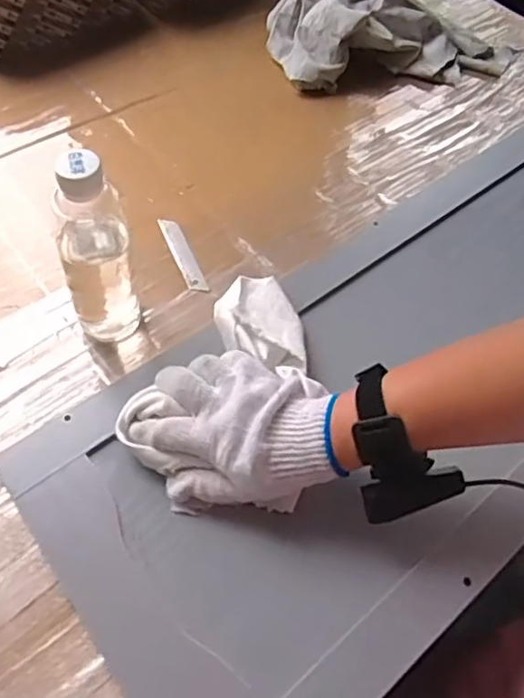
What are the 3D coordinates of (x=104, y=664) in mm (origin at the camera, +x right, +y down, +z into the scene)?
(-103, 202, 461)

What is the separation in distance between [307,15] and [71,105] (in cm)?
32.6

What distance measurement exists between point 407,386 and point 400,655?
180mm

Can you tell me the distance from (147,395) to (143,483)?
6.6 cm

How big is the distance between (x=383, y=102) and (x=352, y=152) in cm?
11.6

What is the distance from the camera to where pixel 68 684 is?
45.6cm

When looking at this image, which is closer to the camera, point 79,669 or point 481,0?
point 79,669

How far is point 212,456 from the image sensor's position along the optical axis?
1.620 feet

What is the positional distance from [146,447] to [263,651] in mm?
160

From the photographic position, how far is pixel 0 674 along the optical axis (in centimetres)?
45.9

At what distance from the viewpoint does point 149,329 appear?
24.08 inches

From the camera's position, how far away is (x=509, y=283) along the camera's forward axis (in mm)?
684

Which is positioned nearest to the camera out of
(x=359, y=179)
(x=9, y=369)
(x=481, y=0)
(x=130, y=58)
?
(x=9, y=369)

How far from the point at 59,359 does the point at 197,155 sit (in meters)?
0.288

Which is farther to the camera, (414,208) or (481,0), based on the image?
(481,0)

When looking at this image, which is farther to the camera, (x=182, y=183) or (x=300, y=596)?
(x=182, y=183)

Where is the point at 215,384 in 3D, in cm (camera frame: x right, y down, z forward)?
(-3.5, 2.4, 50.8)

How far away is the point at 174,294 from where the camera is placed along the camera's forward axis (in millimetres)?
630

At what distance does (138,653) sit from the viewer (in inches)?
18.19

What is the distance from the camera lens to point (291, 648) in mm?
470

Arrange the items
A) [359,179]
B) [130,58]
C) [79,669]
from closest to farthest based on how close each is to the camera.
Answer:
[79,669], [359,179], [130,58]

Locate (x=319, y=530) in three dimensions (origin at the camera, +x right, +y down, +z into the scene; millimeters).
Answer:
(42, 130, 507)

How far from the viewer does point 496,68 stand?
0.850 meters
